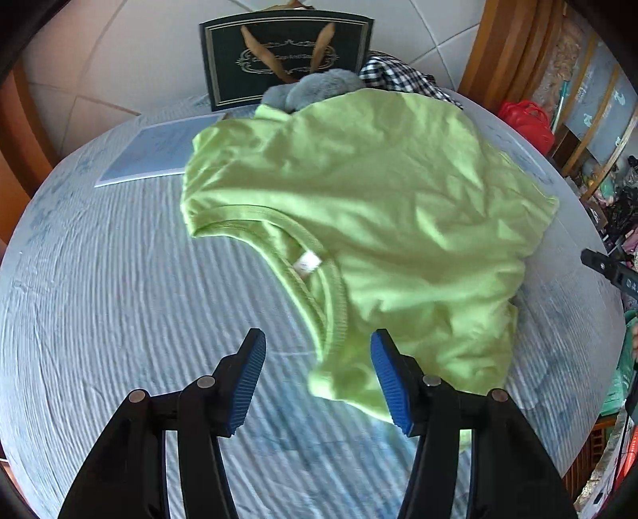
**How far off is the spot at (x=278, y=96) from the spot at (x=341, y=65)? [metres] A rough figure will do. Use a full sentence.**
The estimated distance from the spot at (x=278, y=96) to the spot at (x=341, y=65) is 0.13 metres.

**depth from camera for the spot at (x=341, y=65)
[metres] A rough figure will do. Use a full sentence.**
From the lens, the spot at (x=341, y=65) is about 0.32 metres away.

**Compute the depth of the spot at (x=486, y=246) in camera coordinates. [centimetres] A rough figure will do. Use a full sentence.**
Measured from the camera, the spot at (x=486, y=246) is 23 centimetres away.

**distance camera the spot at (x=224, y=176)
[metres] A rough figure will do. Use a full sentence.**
Relative to the camera, the spot at (x=224, y=176) sits at a depth of 0.24 metres.

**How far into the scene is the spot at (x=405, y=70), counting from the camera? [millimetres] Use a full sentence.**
The spot at (x=405, y=70) appears at a camera distance of 322 millimetres.

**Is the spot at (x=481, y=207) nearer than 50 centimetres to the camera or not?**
yes

